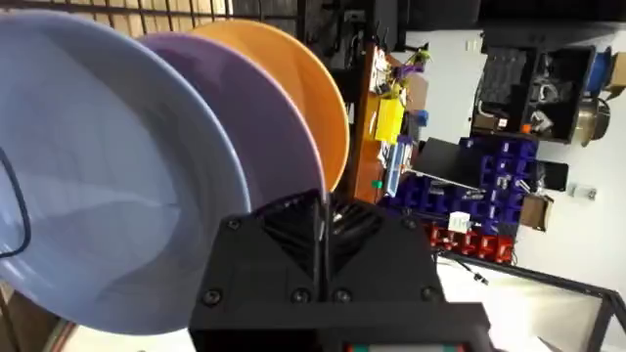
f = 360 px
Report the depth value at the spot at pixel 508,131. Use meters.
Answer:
about 3.643 meters
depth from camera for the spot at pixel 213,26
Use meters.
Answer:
about 0.256 meters
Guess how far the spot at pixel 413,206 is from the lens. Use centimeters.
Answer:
about 427.7 centimeters
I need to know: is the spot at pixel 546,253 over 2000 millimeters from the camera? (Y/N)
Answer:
Y
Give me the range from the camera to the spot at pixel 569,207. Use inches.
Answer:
about 149.9 inches
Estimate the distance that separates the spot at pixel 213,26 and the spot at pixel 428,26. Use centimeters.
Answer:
about 318.9 centimeters
